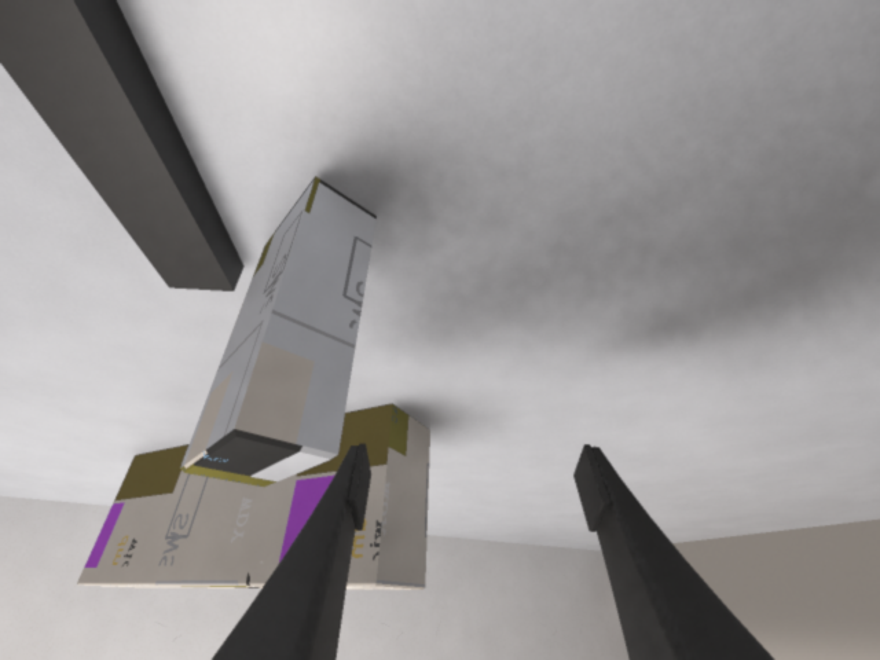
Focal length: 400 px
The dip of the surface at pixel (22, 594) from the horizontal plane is 90 degrees.
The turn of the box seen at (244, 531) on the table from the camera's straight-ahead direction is 63 degrees.
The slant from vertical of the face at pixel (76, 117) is 90 degrees.
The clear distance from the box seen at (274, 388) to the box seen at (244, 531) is 0.092m.
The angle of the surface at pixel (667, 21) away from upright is 90 degrees.
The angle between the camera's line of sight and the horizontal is 34 degrees.
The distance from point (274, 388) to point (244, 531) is 0.171m.
